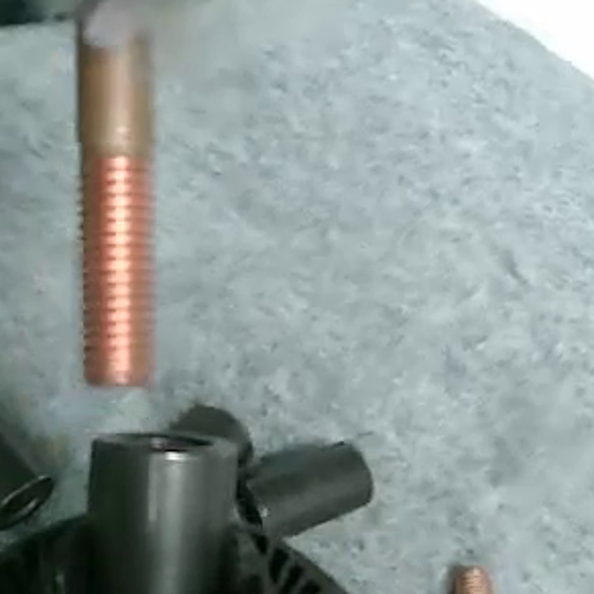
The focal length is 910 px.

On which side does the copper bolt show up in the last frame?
Left.
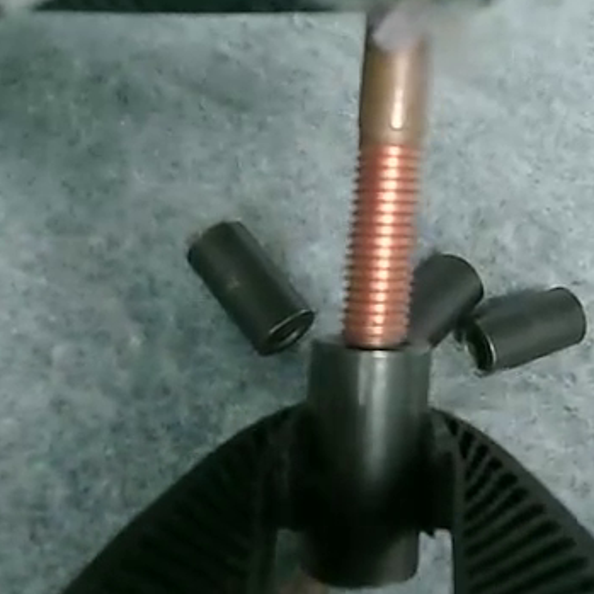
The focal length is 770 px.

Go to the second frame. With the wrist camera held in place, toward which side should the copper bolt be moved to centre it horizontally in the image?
Left.
